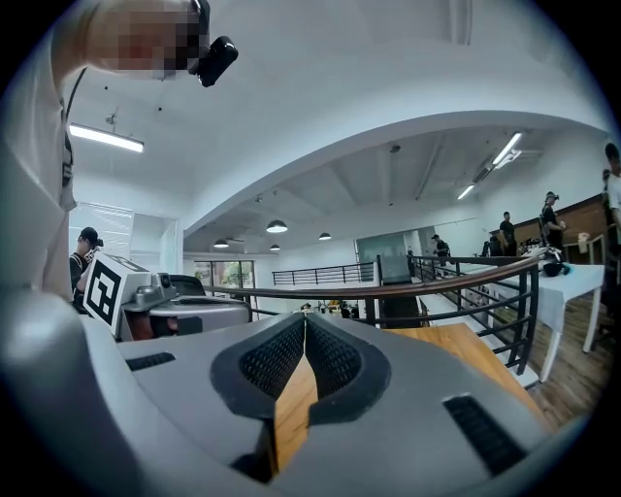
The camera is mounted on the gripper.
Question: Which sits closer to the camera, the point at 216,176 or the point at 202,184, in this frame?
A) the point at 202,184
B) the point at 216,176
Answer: B)

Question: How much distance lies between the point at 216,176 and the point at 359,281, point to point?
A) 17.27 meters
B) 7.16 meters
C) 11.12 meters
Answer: B)

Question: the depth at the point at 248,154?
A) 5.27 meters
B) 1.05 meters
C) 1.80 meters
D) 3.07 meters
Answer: C)

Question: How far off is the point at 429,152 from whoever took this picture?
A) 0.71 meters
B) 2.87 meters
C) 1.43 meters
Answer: B)

